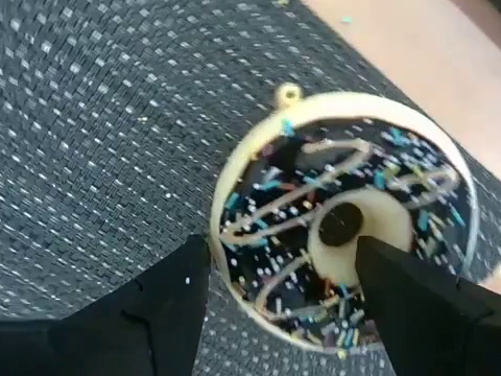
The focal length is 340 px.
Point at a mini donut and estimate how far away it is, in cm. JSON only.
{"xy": [346, 170], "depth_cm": 9.0}
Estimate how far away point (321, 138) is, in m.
0.086
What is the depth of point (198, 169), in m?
0.117
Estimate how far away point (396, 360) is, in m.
0.085
